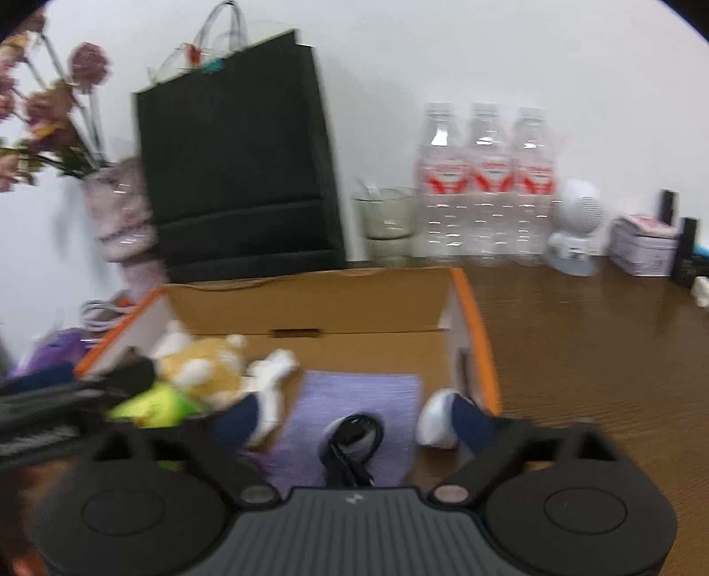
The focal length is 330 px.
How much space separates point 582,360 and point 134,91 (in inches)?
28.95

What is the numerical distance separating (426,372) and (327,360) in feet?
0.304

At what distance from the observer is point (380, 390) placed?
0.851 ft

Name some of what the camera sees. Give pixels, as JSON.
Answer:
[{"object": "cable", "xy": [352, 444]}]

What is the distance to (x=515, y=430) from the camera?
0.079 meters

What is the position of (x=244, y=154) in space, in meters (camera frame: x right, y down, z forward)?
(-0.126, -0.187, 0.327)

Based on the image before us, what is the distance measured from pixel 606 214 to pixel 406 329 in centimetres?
40.9

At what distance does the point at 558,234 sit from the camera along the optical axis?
40.4cm

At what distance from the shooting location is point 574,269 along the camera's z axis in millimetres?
395

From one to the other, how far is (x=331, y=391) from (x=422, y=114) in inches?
14.48

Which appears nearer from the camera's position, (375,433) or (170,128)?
(375,433)

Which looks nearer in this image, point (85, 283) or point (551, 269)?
point (551, 269)

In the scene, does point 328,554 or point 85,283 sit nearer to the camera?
point 328,554

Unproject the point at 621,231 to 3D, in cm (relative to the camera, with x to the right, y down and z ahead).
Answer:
(42.1, -13.9, 38.4)

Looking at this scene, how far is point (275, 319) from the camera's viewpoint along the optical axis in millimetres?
342

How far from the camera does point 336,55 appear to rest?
33.6cm

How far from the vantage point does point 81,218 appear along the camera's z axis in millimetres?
505

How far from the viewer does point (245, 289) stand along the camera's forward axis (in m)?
0.325
